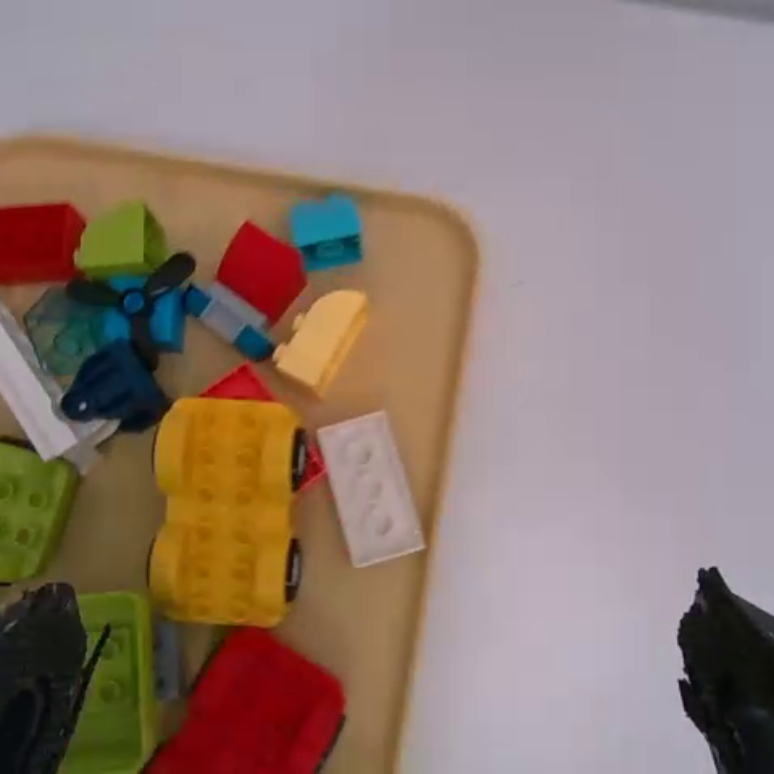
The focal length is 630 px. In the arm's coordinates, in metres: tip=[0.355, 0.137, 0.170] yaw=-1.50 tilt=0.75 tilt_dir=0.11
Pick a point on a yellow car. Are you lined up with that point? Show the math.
Yellow car: at (224, 565)
Going straight down, the gripper lands at: (394, 597)
Offset right in the image: about -0.071 m
Offset up in the image: about 0.014 m
Image right, in the arm's axes = (cos(yaw), sin(yaw)) = (cos(-1.50), sin(-1.50)) = (0.071, -0.997)
Image up, in the arm's axes = (-sin(yaw), cos(yaw)) = (0.997, 0.071)
Move = offset right * image right + offset up * image up = -0.071 * (0.071, -0.997) + 0.014 * (0.997, 0.071) = (0.009, 0.072) m
New position = tip + move = (0.355, 0.137) + (0.009, 0.072) = (0.364, 0.209) m
Distance to move = sqrt(0.009^2 + 0.072^2) = 0.073 m
Lined up (within 0.02 m)? 0.073 >= 0.02, so no
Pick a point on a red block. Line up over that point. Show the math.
Red block: at (10, 245)
Going straight down, the gripper lands at: (394, 597)
Offset right in the image: about -0.182 m
Offset up in the image: about 0.161 m
Image right, in the arm's axes = (cos(yaw), sin(yaw)) = (cos(-1.50), sin(-1.50)) = (0.071, -0.997)
Image up, in the arm's axes = (-sin(yaw), cos(yaw)) = (0.997, 0.071)
Move = offset right * image right + offset up * image up = -0.182 * (0.071, -0.997) + 0.161 * (0.997, 0.071) = (0.148, 0.193) m
New position = tip + move = (0.355, 0.137) + (0.148, 0.193) = (0.503, 0.330) m
Distance to move = sqrt(0.148^2 + 0.193^2) = 0.243 m
Lined up before moving (within 0.02 m)? 0.243 >= 0.02, so no
